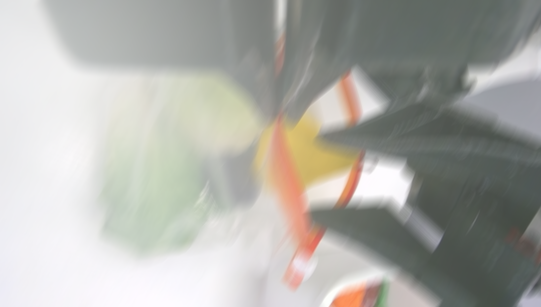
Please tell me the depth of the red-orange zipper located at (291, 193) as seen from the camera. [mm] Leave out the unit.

146

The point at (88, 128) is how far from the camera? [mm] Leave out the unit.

301

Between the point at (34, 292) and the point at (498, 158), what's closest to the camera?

point at (498, 158)

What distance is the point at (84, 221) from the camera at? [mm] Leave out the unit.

306

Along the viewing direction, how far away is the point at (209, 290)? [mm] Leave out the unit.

395

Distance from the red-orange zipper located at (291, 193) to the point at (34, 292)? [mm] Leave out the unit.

308

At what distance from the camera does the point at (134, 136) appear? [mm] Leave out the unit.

301

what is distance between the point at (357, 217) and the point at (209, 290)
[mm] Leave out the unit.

277

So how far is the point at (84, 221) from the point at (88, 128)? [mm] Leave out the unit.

100

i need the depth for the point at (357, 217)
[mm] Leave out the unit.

210

